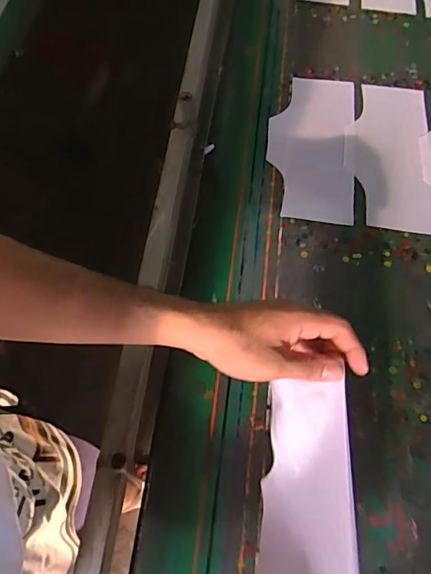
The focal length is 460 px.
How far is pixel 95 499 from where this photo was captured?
50.2 centimetres

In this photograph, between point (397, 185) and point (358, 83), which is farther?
point (358, 83)

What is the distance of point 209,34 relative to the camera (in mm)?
869

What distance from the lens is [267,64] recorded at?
82.1cm

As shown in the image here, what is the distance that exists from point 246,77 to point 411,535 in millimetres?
732

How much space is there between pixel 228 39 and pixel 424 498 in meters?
0.814

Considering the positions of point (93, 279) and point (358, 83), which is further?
point (358, 83)

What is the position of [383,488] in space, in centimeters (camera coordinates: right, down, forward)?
(18.4, 22.0, 50.6)

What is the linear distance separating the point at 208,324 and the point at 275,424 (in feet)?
0.415

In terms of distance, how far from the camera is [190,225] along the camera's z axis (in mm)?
677

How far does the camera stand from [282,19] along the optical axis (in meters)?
0.880

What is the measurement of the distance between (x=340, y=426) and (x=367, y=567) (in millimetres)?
184

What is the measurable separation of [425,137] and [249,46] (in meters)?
0.359

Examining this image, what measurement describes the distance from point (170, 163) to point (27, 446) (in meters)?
0.447

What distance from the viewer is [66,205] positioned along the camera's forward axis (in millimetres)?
1783

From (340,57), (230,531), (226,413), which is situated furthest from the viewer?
(340,57)

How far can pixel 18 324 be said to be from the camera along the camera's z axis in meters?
0.392

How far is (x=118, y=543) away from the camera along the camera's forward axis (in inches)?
47.83

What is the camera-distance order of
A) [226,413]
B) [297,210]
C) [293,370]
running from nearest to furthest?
[293,370]
[226,413]
[297,210]

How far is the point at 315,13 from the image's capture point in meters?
0.901

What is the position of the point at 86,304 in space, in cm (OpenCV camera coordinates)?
(-10.5, 1.5, 37.7)

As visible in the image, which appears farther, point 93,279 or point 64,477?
point 64,477

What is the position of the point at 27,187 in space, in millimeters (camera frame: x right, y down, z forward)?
(-709, -375, 1744)
